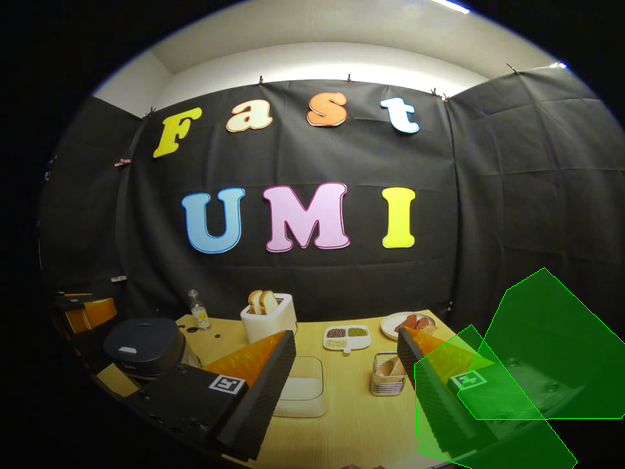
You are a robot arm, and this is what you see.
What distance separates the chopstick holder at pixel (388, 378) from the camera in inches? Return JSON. {"estimate_in": 11.9}
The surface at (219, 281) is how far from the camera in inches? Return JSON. {"estimate_in": 34.3}
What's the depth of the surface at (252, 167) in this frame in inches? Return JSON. {"estimate_in": 34.2}
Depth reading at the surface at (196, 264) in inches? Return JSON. {"estimate_in": 34.1}
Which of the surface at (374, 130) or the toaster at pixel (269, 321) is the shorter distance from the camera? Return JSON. {"estimate": "toaster at pixel (269, 321)"}
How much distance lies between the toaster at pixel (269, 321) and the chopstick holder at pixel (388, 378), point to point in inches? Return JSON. {"estimate_in": 14.4}
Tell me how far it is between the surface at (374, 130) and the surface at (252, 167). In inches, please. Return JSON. {"estimate_in": 24.9}
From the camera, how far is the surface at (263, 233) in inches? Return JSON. {"estimate_in": 34.6}
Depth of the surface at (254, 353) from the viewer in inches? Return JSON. {"estimate_in": 4.0}
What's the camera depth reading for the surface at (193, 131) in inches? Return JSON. {"estimate_in": 33.2}
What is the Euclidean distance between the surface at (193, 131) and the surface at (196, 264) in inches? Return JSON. {"estimate_in": 30.2}
